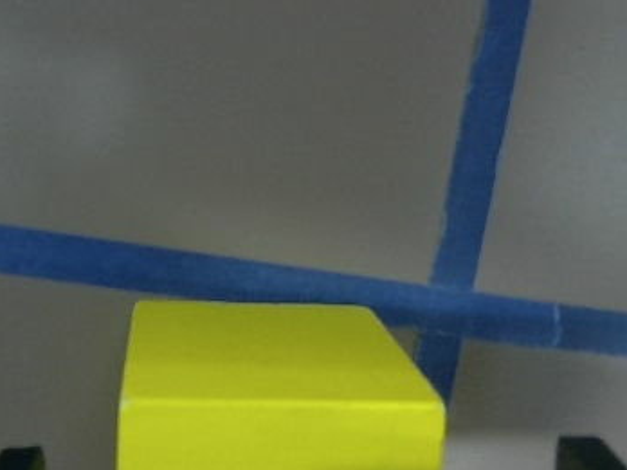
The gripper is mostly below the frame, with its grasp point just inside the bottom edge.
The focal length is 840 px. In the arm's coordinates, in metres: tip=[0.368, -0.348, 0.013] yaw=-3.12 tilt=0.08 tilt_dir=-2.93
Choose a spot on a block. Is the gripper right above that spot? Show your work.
Block: at (278, 445)
Spot straight below the gripper: (294, 461)
Error right in the picture ≈ -0.008 m
Error up in the picture ≈ 0.019 m
Picture right, in the arm's axes = (cos(yaw), sin(yaw)) = (cos(-3.12), sin(-3.12)) = (-1.000, -0.022)
Picture up, in the arm's axes = (-sin(yaw), cos(yaw)) = (0.022, -1.000)
Move = error right · picture right + error up · picture up = -0.008 · (-1.000, -0.022) + 0.019 · (0.022, -1.000) = (0.008, -0.019) m
Goal = tip + move = (0.368, -0.348) + (0.008, -0.019) = (0.376, -0.367) m
Length of the move = √(0.008² + (-0.019)²) = 0.021 m
Lined up (within 0.02 m)? 0.021 ≥ 0.02, so no
